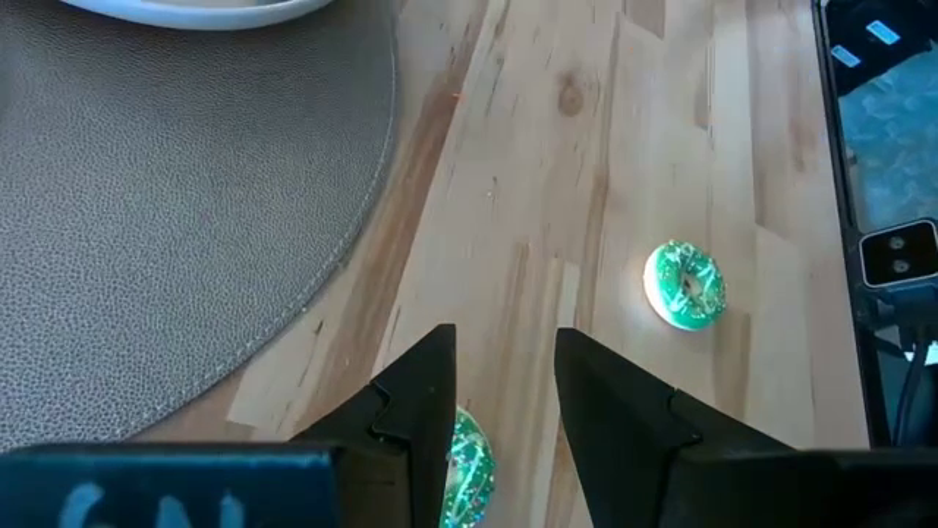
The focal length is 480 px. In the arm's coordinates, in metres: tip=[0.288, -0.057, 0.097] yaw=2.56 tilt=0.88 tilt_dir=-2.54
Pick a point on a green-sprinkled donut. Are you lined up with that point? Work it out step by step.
Green-sprinkled donut: at (685, 288)
Going straight down, the gripper lands at: (399, 412)
Offset right in the picture ≈ 0.143 m
Offset up in the picture ≈ 0.069 m
Picture right, in the arm's axes = (cos(yaw), sin(yaw)) = (cos(2.56), sin(2.56)) = (-0.836, 0.549)
Picture up, in the arm's axes = (-sin(yaw), cos(yaw)) = (-0.549, -0.836)
Move = offset right · picture right + offset up · picture up = 0.143 · (-0.836, 0.549) + 0.069 · (-0.549, -0.836) = (-0.157, 0.021) m
New position = tip + move = (0.288, -0.057) + (-0.157, 0.021) = (0.131, -0.036) m
Distance to move = √((-0.157)² + 0.021²) = 0.158 m
Lined up (within 0.02 m)? 0.158 ≥ 0.02, so no
